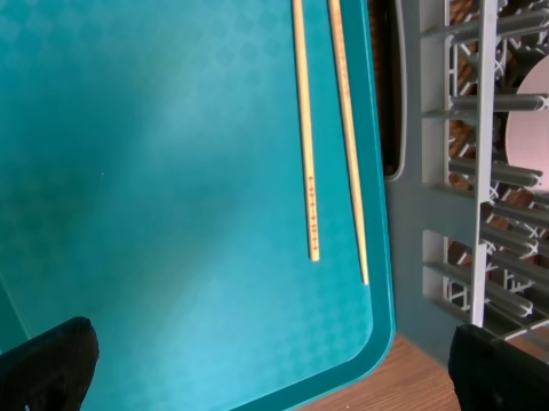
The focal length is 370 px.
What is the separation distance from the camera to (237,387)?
0.325 meters

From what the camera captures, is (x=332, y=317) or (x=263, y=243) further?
(x=332, y=317)

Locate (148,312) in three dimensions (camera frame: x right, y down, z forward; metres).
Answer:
(-0.097, 0.082, 0.283)

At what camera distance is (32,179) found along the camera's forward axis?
238mm

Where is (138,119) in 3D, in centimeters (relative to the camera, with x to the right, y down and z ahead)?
(-9.1, -5.8, 24.9)

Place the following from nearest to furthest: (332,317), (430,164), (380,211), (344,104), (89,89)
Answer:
1. (89,89)
2. (430,164)
3. (344,104)
4. (380,211)
5. (332,317)

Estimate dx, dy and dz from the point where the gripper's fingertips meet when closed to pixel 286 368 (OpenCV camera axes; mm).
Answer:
(12, 114, 242)

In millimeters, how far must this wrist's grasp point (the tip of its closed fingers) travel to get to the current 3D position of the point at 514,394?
53

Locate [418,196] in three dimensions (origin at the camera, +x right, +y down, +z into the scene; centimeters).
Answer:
(10.9, -0.6, 28.1)

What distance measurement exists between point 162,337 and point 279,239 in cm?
12.0

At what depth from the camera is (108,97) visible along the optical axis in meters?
0.240

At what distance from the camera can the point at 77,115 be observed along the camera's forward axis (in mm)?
237

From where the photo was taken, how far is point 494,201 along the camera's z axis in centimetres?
35.2

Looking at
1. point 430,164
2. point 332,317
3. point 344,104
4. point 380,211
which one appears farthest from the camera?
point 332,317

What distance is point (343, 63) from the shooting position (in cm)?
27.8

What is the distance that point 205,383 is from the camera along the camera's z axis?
314 mm

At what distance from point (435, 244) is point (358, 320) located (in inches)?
4.37

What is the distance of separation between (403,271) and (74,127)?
27.4cm

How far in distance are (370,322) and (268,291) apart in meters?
0.112

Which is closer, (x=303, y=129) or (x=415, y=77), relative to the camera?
(x=415, y=77)

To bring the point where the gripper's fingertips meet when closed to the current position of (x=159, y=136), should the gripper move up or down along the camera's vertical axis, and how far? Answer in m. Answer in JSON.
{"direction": "up", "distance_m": 0.082}

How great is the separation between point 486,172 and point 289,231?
0.481 feet

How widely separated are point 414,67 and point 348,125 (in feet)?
0.205

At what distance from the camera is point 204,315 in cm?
29.8

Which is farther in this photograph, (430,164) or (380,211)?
(380,211)

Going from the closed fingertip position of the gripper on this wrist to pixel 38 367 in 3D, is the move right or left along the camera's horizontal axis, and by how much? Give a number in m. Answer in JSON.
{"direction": "left", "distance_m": 0.046}

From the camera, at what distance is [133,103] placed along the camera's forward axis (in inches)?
9.68
